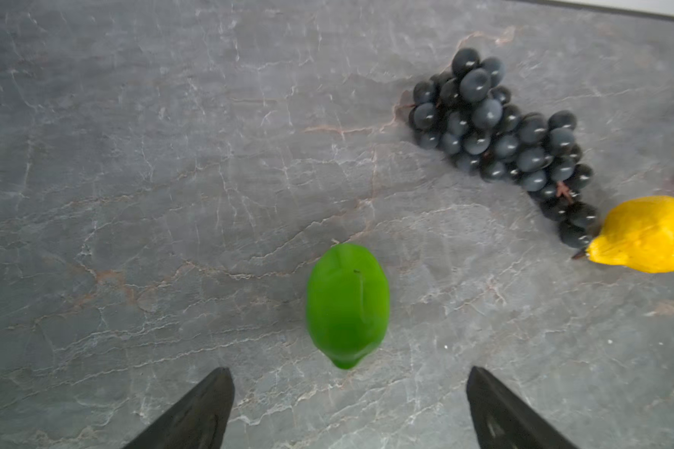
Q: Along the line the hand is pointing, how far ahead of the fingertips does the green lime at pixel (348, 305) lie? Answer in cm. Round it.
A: 5 cm more.
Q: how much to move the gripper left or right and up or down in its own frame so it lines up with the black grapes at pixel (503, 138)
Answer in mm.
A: It's 114 mm to the right and 61 mm up.
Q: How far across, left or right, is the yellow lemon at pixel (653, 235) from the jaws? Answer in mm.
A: Close to 220 mm to the right.
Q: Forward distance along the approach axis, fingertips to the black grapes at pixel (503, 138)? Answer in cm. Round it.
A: 13 cm ahead.
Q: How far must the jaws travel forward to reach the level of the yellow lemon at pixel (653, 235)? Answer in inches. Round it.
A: About 4 in along the axis.
